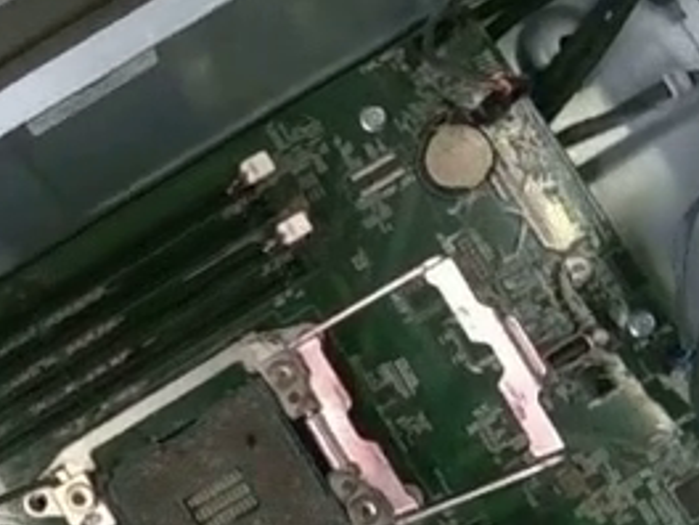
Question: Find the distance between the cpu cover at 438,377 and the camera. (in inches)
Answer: 12.6 inches.

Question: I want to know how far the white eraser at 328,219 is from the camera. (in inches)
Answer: Not visible.

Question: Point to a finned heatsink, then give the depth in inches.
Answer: Not in view.

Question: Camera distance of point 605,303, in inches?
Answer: 12.9 inches.

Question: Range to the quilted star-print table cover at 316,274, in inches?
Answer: No quilted star-print table cover in this image.

